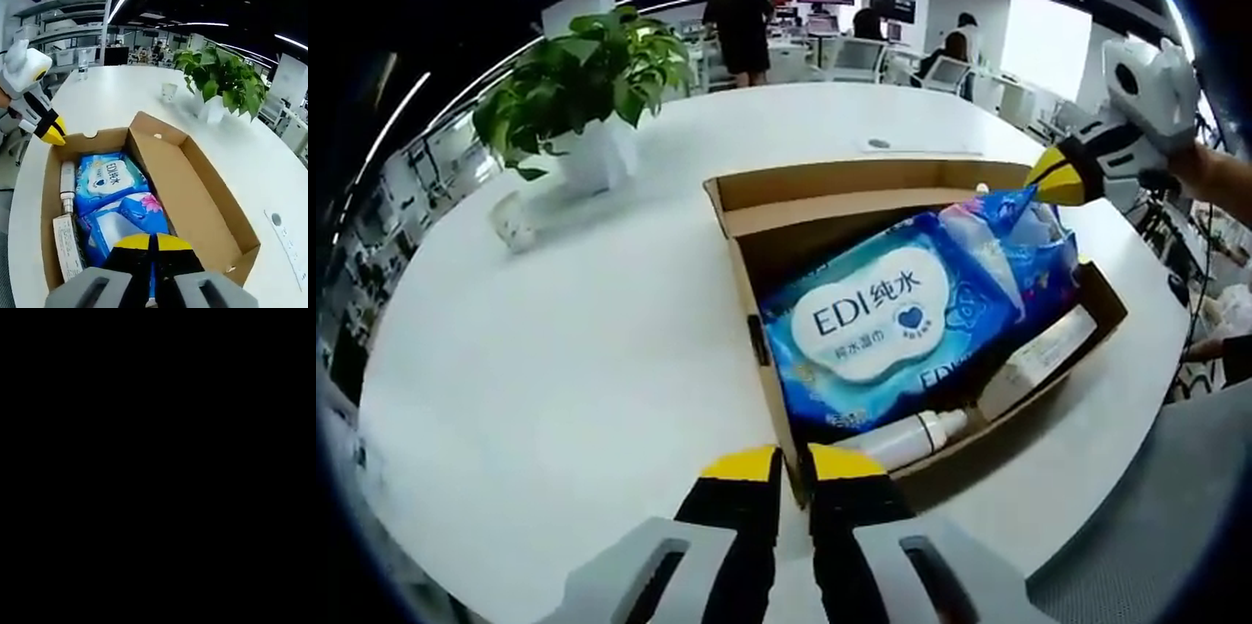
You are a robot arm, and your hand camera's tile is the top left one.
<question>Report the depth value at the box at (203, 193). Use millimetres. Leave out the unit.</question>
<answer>280</answer>
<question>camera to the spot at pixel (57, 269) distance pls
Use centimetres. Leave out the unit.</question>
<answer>11.1</answer>
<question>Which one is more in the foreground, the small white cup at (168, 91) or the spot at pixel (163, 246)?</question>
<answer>spot at pixel (163, 246)</answer>
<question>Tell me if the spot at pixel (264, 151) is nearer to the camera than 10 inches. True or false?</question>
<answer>false</answer>
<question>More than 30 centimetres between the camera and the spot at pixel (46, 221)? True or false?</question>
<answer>false</answer>
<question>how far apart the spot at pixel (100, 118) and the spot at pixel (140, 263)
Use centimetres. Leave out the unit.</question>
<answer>47.7</answer>
